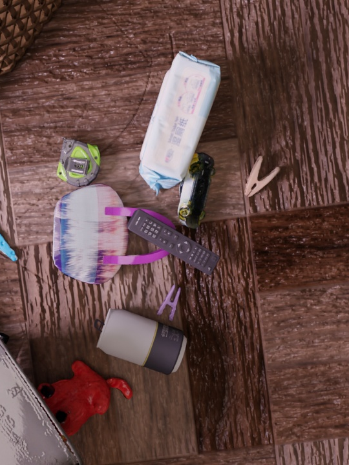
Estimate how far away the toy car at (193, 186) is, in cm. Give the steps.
Edge pixels: (203, 152), (186, 226)
True size ≈ 10.6 cm
Size in the image = √((203 - 186)² + (226 - 152)²) = 76 px
Focal length ≈ 590 px
Distance from the camera = focal length · true size / size in the image = 590 · 10.6 / 76 = 82.3 cm
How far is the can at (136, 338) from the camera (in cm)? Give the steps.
Edge pixels: (102, 327), (183, 356)
True size ≈ 12.0 cm
Size in the image = √((183 - 102)² + (356 - 327)²) = 86 px
Distance from the camera = focal length · true size / size in the image = 590 · 12.0 / 86 = 82.3 cm
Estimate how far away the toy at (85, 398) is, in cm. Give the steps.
Edge pixels: (60, 425), (126, 381)
True size ≈ 11.3 cm
Size in the image = √((126 - 60)² + (425 - 381)²) = 79 px
Distance from the camera = focal length · true size / size in the image = 590 · 11.3 / 79 = 84.4 cm
